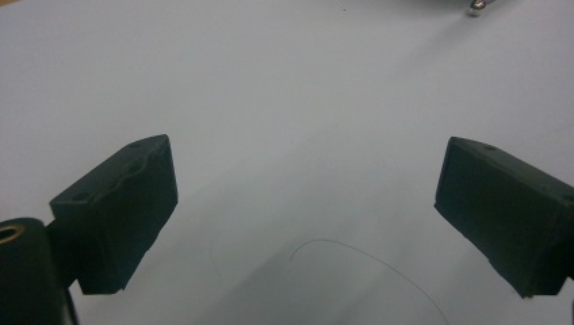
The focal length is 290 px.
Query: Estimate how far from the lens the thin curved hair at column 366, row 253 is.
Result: 4.9 in
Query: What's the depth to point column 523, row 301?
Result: 4.4 in
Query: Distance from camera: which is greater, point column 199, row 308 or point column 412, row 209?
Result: point column 412, row 209
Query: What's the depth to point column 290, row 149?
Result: 6.4 in
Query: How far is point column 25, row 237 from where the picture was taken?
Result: 2.2 in
